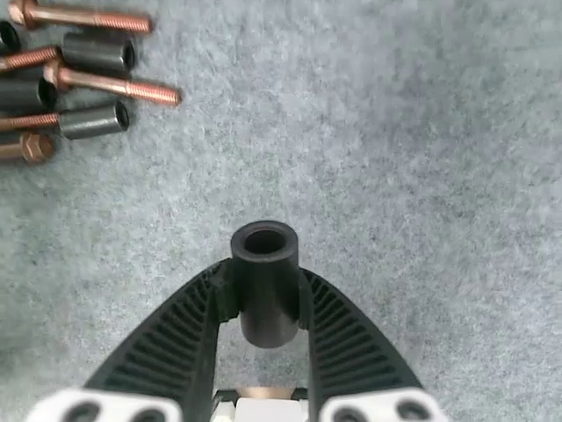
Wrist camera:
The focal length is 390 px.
the short black sleeve estimated length: 4.3 cm.
estimated width of the short black sleeve: 1.8 cm.
farther item, the short black sleeve vs the grey bench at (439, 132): The grey bench.
